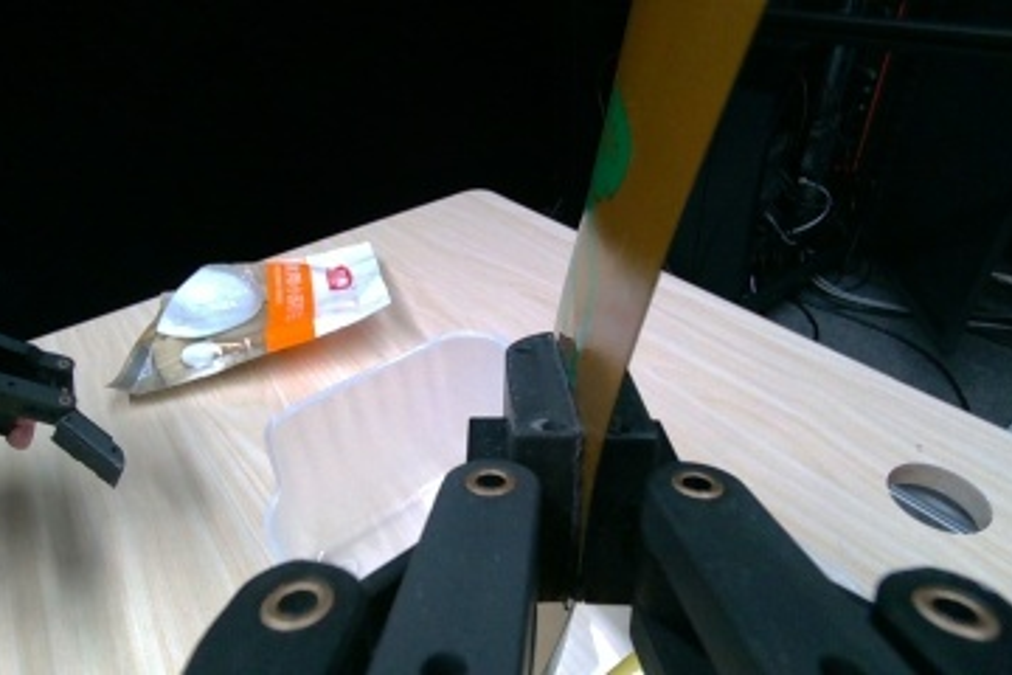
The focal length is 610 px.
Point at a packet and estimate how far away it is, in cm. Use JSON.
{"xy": [245, 310], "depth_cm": 49.2}
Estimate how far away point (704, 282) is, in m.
1.492
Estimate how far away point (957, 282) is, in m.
1.272
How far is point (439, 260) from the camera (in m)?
0.591
